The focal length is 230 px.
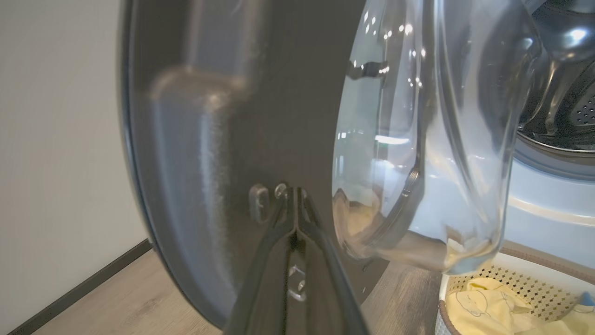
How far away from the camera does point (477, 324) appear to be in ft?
1.277

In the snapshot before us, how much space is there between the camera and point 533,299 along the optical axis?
0.433 meters

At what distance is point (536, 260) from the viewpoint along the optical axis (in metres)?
0.419

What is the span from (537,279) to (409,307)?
261mm

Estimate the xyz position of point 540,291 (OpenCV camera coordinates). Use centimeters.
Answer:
(49.0, 25.6, 42.3)

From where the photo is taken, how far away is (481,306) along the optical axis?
42.1 centimetres

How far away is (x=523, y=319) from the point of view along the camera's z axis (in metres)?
0.411

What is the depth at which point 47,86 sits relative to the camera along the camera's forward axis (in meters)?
0.457

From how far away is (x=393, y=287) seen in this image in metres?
0.572

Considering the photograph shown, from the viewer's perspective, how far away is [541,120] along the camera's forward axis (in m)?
0.354

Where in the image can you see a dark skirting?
(90, 284)

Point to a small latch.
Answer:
(258, 202)

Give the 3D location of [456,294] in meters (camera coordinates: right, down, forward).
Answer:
(0.314, 0.260, 0.437)
